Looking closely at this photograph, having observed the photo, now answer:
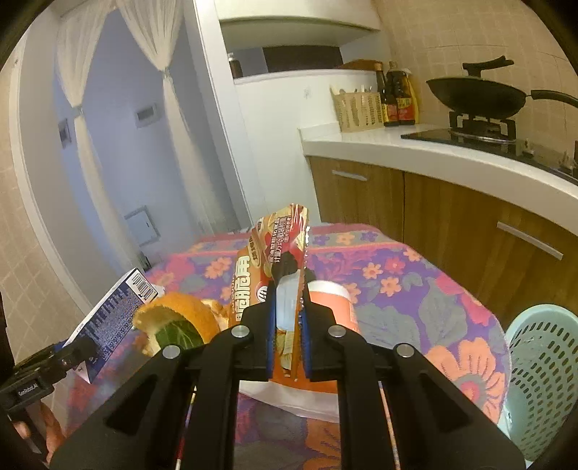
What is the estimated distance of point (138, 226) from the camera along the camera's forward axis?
69.58 inches

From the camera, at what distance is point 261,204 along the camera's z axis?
2.396 feet

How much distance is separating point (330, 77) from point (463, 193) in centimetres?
64.3

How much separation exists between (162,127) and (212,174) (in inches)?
48.72

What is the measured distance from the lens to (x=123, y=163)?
1.556 metres

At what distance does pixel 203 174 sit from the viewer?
3.023 feet

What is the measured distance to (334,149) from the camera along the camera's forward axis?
57.8 cm

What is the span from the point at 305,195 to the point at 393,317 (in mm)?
643

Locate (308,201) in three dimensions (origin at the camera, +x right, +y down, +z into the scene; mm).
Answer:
(75, -122, 810)

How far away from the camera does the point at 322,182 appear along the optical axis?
728 millimetres

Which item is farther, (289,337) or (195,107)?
(195,107)

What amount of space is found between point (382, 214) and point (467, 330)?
1.371 feet

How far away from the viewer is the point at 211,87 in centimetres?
53.0

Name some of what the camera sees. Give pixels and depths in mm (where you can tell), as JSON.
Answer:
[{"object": "wok", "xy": [477, 95]}, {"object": "orange snack wrapper", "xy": [275, 253], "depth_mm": 105}, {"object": "pale green basket", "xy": [542, 379]}, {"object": "orange cup", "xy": [336, 304]}]

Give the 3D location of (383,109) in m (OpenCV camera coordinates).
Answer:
(0.365, -0.480, 0.696)

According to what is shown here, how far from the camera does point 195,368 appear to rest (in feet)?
0.198

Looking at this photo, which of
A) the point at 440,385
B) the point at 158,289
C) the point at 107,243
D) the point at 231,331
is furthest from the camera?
the point at 107,243

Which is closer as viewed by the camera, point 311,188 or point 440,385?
point 440,385
